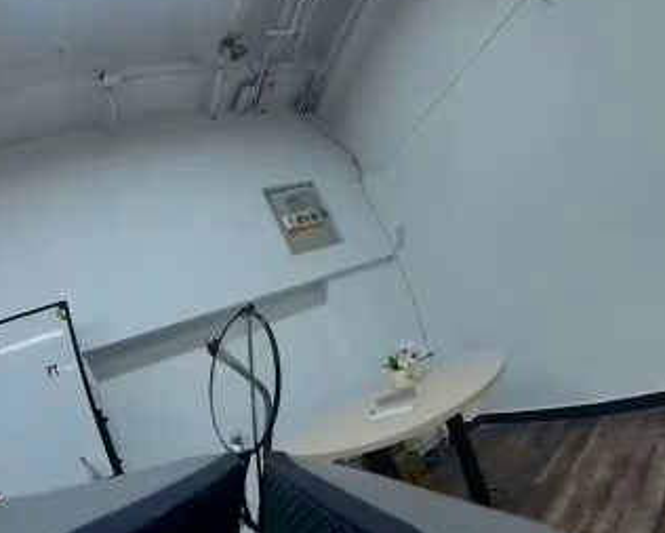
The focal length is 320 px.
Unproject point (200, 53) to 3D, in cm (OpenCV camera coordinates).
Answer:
(-89.7, -162.6, 203.4)

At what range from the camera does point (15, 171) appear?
1.468 metres

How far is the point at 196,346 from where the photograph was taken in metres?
1.755

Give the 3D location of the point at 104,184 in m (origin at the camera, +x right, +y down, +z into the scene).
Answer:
(-1.483, -0.592, 1.748)

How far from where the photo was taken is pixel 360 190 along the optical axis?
9.198ft

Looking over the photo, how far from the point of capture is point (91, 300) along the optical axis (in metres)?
1.422

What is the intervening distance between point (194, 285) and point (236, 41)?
5.275 ft

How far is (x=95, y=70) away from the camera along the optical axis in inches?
60.41

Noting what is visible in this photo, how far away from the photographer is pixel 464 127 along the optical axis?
203.5 centimetres

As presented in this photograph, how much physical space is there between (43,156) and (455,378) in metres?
2.781

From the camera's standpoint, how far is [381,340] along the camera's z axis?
231.1 centimetres

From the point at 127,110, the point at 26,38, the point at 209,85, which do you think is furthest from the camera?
the point at 209,85

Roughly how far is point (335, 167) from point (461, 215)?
1.156m

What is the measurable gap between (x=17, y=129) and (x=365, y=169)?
277.7cm

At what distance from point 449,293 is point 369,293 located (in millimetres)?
611

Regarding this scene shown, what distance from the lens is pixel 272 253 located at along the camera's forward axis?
210.8 centimetres

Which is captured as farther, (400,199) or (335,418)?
(400,199)

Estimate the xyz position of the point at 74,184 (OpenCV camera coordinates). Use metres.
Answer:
(-1.662, -0.598, 1.648)

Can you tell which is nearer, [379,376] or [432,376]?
[432,376]

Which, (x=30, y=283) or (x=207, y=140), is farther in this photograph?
(x=207, y=140)

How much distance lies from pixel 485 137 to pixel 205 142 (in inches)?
77.50

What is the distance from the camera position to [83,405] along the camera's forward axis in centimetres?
109.1

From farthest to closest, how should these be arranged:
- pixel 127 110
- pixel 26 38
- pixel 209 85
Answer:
pixel 209 85
pixel 127 110
pixel 26 38
